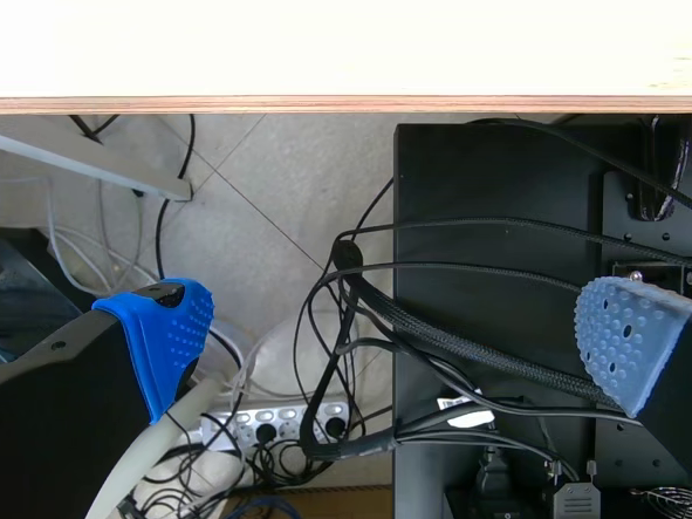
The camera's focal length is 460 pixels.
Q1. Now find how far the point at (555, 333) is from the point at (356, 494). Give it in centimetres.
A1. ~64.1 cm

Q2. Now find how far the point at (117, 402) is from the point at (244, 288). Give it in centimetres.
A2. ~80.9 cm

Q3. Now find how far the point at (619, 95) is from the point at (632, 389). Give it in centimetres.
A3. ~8.5 cm

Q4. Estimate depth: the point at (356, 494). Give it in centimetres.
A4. ~85.1 cm

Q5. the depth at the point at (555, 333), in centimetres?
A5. ~36.3 cm

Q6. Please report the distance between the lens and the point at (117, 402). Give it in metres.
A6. ~0.083 m

